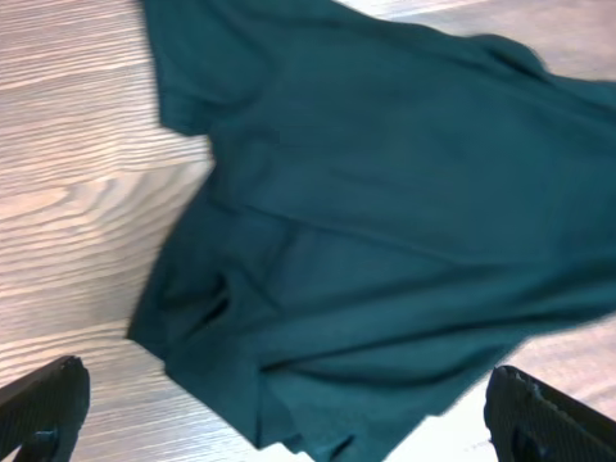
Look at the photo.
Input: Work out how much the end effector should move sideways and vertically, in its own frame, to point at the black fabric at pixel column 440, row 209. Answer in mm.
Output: The gripper should go 138 mm right and 77 mm down.
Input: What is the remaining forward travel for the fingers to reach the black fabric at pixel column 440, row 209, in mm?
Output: That'd be 281 mm.
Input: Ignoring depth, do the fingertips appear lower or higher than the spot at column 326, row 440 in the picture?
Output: In the picture, the fingertips appear higher than the spot at column 326, row 440.
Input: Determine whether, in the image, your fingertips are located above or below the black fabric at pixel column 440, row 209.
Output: The fingertips appear below the black fabric at pixel column 440, row 209 in the image.
